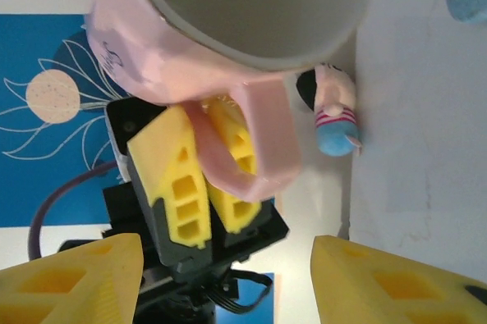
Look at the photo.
> If objects were handed over in order from the top of the image to the bottom, which of the mug at (199, 40) or the pink handle at (263, 101) would be handed over first?
the mug
> If the picture loses rows of pixels from its top, does the pink handle at (263, 101) outlast the mug at (199, 40)?
yes
